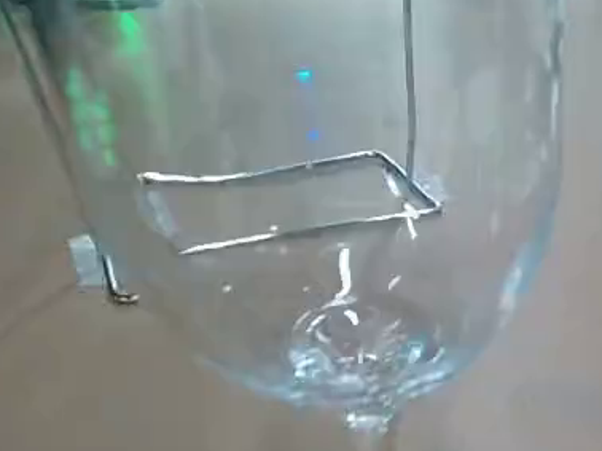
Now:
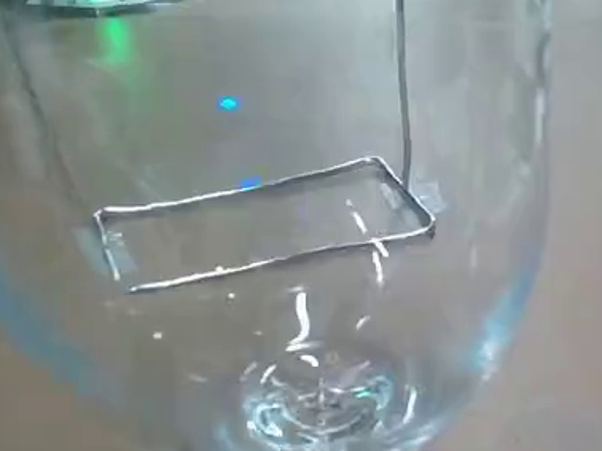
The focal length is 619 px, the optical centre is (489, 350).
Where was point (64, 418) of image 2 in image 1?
[96, 390]
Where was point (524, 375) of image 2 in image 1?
[527, 349]
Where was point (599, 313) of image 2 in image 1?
[596, 292]
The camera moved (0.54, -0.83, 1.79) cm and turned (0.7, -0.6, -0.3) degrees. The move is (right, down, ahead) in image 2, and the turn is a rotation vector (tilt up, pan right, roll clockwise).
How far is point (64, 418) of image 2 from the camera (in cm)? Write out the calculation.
Match in image 1: (96, 390)
Lens distortion: small
Corrected for the turn = (96, 390) rotated by (-0.7, 0.6, 0.3) degrees = (104, 395)
Disparity in x = 104 − 64 = 40 px
Pixels from centre = 104 − 489 = -385 px
Depth = (focal length × move right − pixels from centre × move ahead) / disparity = (619 × 0.54 − (-385) × 1.79) / 40 = (334.26 − (-689.15)) / 40 = 1023.41 / 40 = 25.6 cm
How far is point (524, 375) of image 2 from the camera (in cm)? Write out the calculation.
Match in image 1: (527, 349)
Lens distortion: small
Corrected for the turn = (527, 349) rotated by (-0.7, 0.6, 0.3) degrees = (533, 357)
Disparity in y = 357 − 375 = -18 px
Pixels from centre = 357 − 350 = 7 px
Depth = (focal length × move down − pixels from centre × move ahead) / disparity = (619 × (-0.83) − 7 × 1.79) / (-18) = (-513.77 − 12.53) / (-18) = -526.3 / (-18) = 29.2 cm
